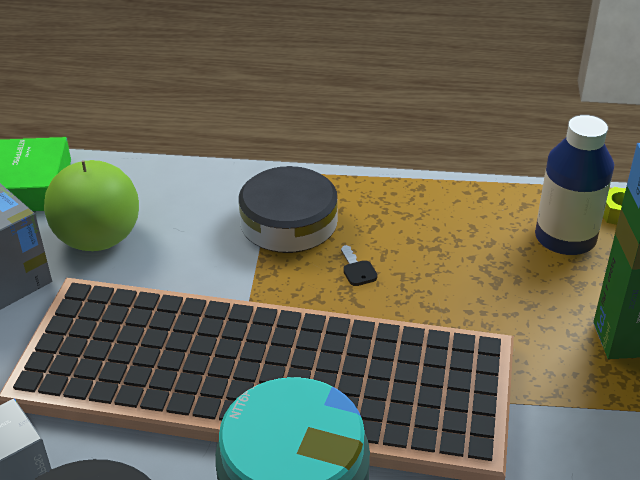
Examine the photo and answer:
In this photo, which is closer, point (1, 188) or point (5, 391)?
point (5, 391)

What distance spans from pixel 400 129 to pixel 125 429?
1758 millimetres

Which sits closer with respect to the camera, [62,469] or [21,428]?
[62,469]

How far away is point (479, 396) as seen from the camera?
68.6 centimetres

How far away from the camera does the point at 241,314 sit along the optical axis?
75.0 centimetres

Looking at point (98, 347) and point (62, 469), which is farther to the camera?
point (98, 347)

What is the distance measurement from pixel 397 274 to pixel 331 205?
81 millimetres

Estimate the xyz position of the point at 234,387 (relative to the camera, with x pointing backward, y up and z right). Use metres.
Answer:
(-0.694, -0.105, -0.061)

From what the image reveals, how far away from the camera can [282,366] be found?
713 millimetres

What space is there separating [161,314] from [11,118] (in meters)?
1.823

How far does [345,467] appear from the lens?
50.4 cm

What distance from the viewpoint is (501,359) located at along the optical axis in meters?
0.717

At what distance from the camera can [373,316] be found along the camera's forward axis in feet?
2.530

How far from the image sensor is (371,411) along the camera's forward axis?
677mm

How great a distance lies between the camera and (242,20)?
2796mm

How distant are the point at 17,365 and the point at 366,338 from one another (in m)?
0.258

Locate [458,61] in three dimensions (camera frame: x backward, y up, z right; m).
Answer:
(-2.611, 0.477, 0.370)
